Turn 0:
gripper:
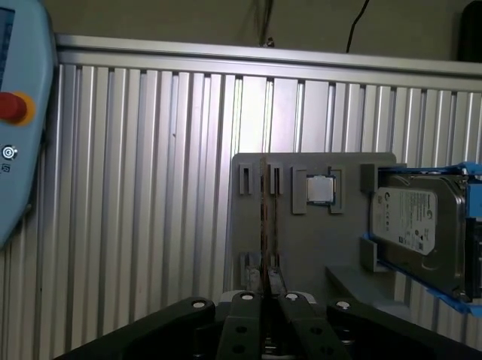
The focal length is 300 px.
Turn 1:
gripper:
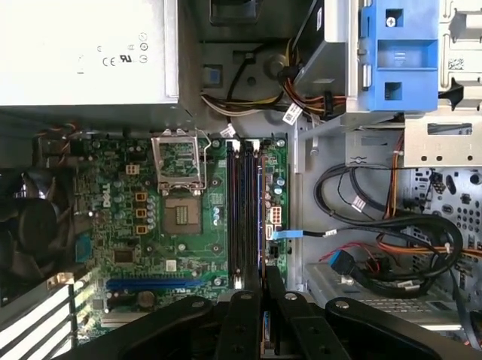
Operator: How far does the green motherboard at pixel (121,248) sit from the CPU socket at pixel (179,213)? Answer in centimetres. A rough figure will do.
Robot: 8
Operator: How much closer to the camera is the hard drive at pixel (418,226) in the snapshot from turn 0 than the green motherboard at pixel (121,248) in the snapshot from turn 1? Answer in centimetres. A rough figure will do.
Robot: 6
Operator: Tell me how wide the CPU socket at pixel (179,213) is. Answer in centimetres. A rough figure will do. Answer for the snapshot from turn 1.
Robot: 4
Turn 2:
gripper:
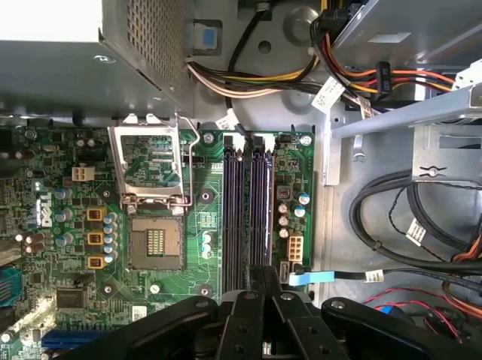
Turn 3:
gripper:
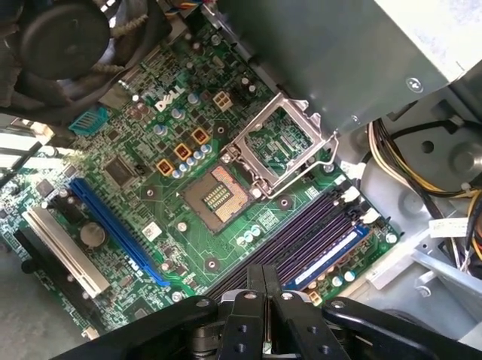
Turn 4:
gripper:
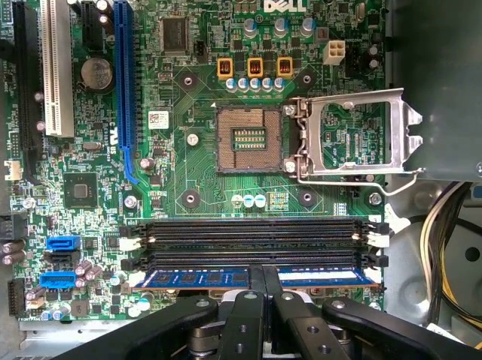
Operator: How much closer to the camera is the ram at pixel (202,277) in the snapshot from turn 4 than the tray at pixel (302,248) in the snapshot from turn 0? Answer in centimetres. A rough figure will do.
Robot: 19
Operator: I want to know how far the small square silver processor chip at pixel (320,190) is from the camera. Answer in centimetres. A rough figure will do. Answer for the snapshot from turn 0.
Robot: 36
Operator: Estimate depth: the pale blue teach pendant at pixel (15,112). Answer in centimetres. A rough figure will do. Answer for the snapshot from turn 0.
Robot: 31
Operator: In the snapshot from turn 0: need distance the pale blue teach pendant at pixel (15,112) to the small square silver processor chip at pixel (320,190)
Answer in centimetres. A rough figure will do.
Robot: 35
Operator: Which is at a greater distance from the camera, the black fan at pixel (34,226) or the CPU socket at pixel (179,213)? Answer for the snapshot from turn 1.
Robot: CPU socket
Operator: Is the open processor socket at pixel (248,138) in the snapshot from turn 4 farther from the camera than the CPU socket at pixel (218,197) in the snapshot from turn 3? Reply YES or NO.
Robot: NO
